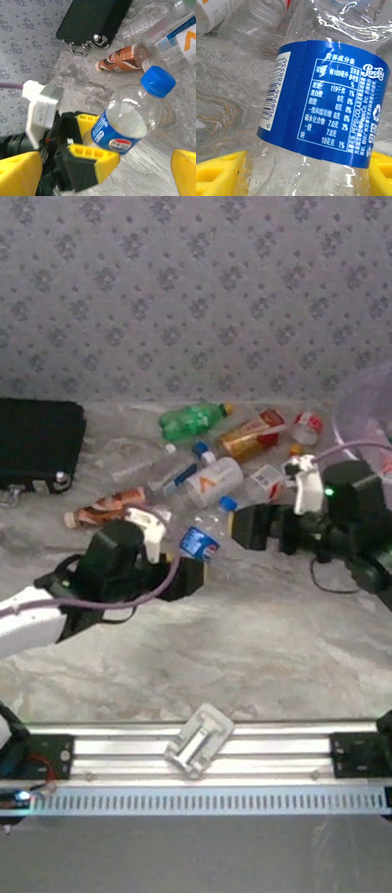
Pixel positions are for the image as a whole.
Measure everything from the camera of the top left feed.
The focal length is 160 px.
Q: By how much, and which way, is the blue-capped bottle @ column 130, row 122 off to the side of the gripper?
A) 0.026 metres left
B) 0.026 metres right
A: B
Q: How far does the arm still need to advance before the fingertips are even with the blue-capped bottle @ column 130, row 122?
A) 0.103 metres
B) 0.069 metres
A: B
